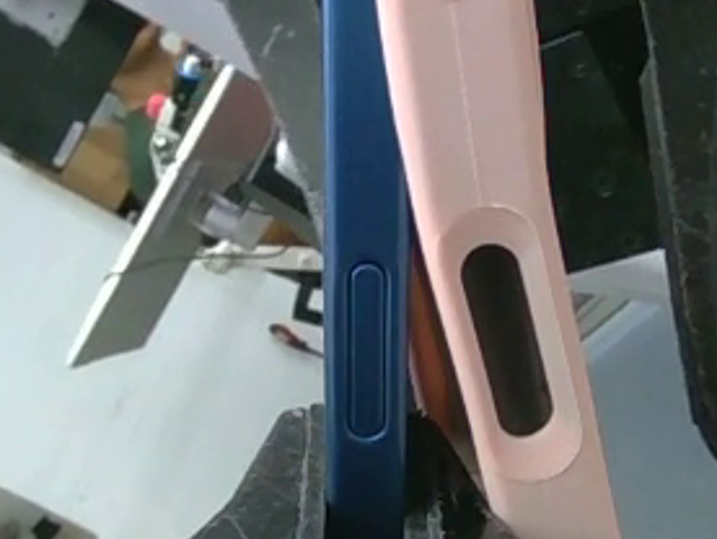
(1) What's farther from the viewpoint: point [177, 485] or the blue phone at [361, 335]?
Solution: point [177, 485]
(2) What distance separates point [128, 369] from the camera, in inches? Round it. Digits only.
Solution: 113
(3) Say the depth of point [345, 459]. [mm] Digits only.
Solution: 105
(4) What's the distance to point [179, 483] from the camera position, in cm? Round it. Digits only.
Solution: 277
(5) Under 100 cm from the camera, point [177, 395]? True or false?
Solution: False
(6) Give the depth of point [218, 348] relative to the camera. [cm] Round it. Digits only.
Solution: 301
